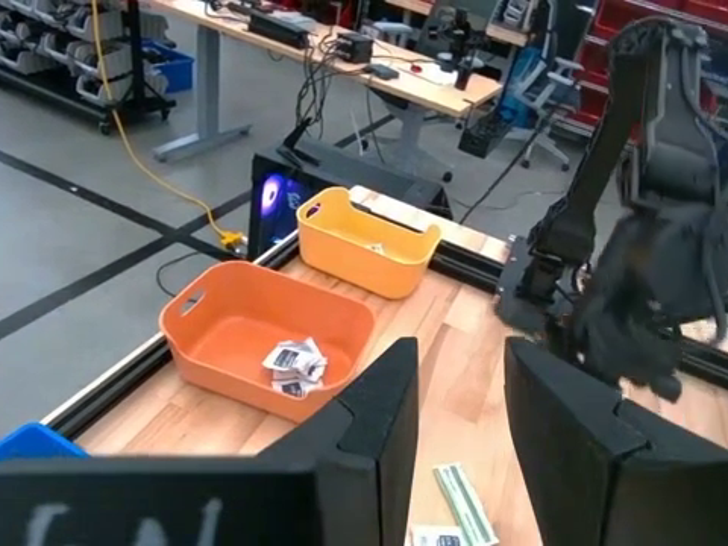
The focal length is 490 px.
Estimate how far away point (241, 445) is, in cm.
48.0
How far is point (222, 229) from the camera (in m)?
2.201
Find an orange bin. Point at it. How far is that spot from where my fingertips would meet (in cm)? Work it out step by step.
Where the fingertips would meet: pixel (465, 363), depth ≈ 11.0 cm
Orange bin: pixel (244, 310), depth ≈ 60.4 cm
Forward = object depth - fingertip depth = 60.4 - 11.0 = 49.4 cm
Right of the fingertips ≈ -22.5 cm
Down from the fingertips ≈ 2.1 cm
Distance = √(forward² + right² + down²) = √(49.4² + (-22.5)² + 2.1²) = 54.3 cm
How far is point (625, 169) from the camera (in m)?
0.437
